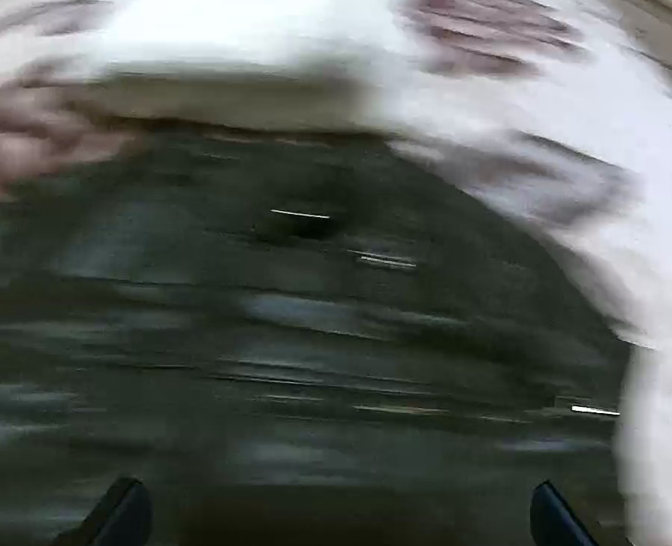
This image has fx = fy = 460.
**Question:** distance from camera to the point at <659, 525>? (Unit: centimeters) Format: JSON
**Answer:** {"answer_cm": 22.2}

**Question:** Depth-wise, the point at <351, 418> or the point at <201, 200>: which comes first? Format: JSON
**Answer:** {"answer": "point at <351, 418>"}

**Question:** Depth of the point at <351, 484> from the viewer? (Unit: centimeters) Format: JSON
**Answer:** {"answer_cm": 20.4}

